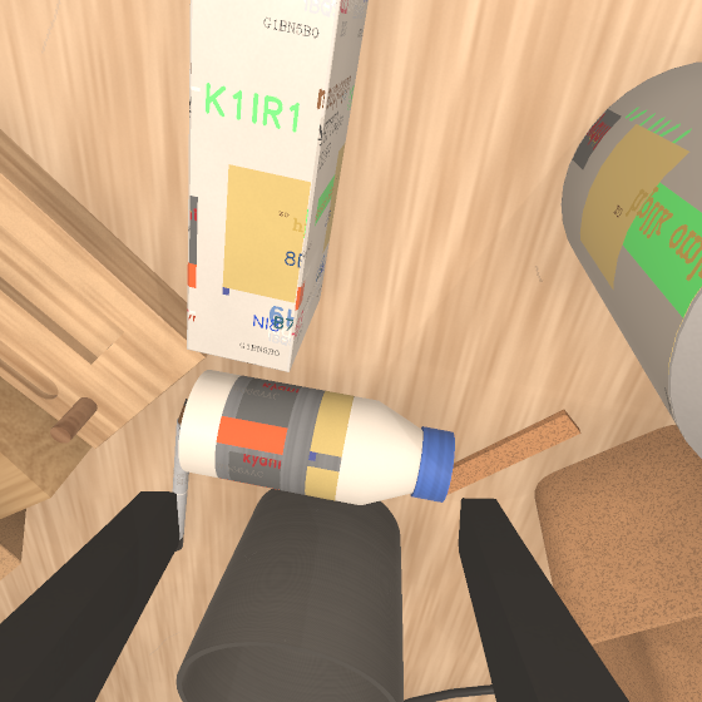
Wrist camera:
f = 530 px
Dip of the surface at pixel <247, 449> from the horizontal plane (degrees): 22
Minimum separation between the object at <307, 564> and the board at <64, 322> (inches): 3.0
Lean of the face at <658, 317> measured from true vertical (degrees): 0
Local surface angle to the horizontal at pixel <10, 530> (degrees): 46
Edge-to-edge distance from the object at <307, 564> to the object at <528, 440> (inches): 1.1
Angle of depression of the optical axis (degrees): 57
